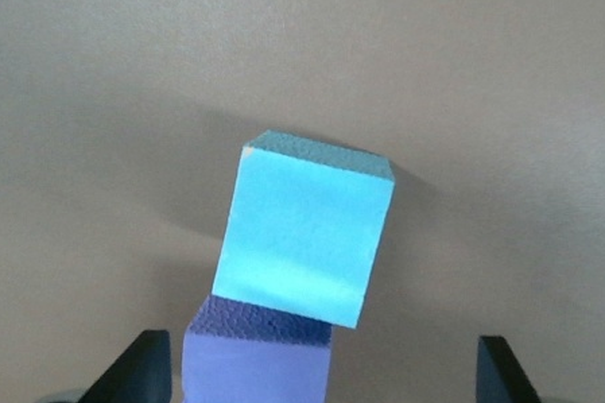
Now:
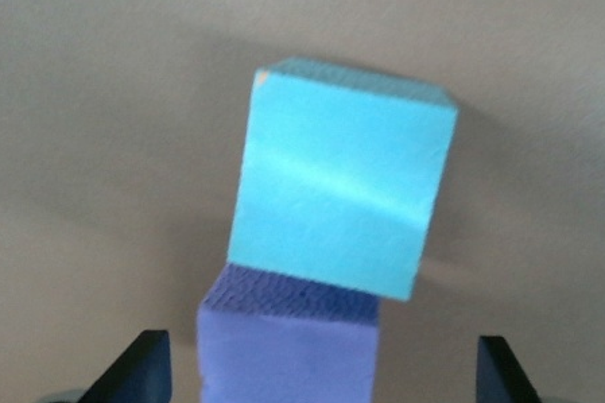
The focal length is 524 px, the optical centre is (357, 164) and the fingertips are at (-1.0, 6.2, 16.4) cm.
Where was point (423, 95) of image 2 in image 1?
[370, 168]
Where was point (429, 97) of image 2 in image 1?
[374, 170]
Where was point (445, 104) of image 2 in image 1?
[386, 176]
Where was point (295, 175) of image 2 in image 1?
[270, 227]
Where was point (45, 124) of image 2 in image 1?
[55, 175]
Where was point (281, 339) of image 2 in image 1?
[251, 359]
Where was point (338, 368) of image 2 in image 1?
[297, 384]
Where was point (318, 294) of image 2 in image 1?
[283, 322]
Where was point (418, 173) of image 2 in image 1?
[364, 228]
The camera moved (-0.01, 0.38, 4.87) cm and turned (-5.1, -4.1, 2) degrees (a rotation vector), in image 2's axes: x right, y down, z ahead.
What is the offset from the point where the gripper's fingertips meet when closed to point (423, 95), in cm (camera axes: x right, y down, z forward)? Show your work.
In image 1: (370, 168)
Lens distortion: small
With the camera's turn undone = (370, 168) rotated by (5.1, 4.1, -2) degrees = (407, 120)
Parallax in y = 120 - 95 = 25 px
Pixels from centre = 120 - 164 = -44 px
Depth = (focal length · move down - pixels from centre · move ahead) / parallax = (524 · 0.38 - (-44) · 4.87) / 25 = (199.12 - (-214.28)) / 25 = 413.4 / 25 = 16.5 cm
Right of the camera = (x - centre x) · depth / focal length = (423 - 357) · 16.5 / 524 = 2.1 cm
Down from the camera = (y - centre y) · depth / focal length = (95 - 164) · 16.5 / 524 = -2.2 cm
Offset = (right, down, depth) - fingertips = (2.1, -2.2, 16.5) - (-1.0, 6.2, 16.4) = (3.1, -8.4, 0.1) cm
Between the fingers? no
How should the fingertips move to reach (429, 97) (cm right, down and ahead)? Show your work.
In image 1: (374, 170)
Lens distortion: small
With the camera's turn undone = (374, 170) rotated by (5.1, 4.1, -2) degrees = (411, 122)
Parallax in y = 122 - 97 = 25 px
Pixels from centre = 122 - 164 = -42 px
Depth = (focal length · move down - pixels from centre · move ahead) / parallax = (524 · 0.38 - (-42) · 4.87) / 25 = (199.12 - (-204.54)) / 25 = 403.66 / 25 = 16.1 cm
Right of the camera = (x - centre x) · depth / focal length = (429 - 357) · 16.1 / 524 = 2.2 cm
Down from the camera = (y - centre y) · depth / focal length = (97 - 164) · 16.1 / 524 = -2.1 cm
Offset = (right, down, depth) - fingertips = (2.2, -2.1, 16.1) - (-1.0, 6.2, 16.4) = (3.2, -8.3, -0.3) cm
Between the fingers? no
